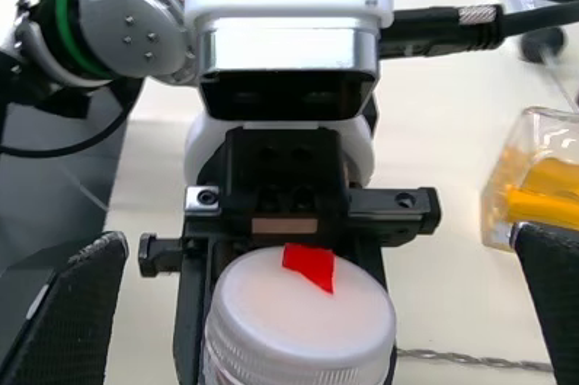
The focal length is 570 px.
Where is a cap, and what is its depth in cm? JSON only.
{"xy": [297, 353], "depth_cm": 9.9}
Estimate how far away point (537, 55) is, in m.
0.540
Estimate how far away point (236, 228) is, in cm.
16.2
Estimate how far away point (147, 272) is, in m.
0.180
